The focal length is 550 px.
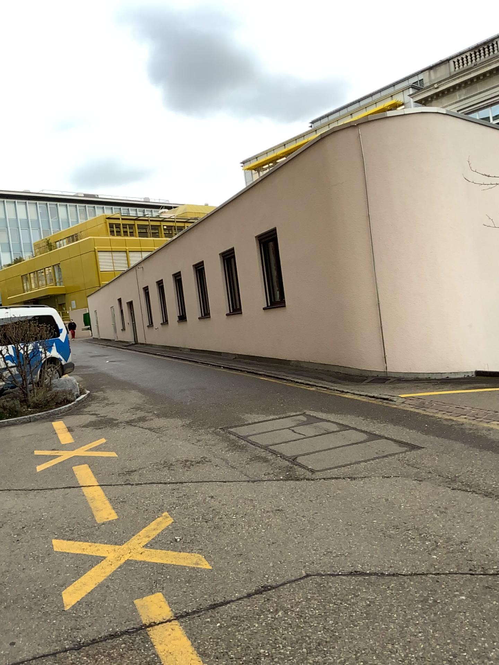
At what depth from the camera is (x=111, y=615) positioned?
2670mm

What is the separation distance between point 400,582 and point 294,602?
554 millimetres

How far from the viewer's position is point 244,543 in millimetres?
3369

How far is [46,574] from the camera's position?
3193 millimetres

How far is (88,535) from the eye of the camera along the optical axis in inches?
146

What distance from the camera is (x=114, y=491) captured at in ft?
14.6

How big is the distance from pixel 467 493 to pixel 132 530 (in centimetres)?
233

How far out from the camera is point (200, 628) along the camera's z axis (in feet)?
8.22

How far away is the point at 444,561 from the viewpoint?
2.94 metres

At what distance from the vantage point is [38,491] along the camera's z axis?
15.2 ft

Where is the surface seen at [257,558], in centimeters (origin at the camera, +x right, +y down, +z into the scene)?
(5, 133, 315)

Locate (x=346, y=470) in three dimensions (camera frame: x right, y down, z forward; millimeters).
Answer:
(811, 1209, 4602)

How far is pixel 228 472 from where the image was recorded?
4781 millimetres

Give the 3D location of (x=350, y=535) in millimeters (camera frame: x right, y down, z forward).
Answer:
(622, 1274, 3350)
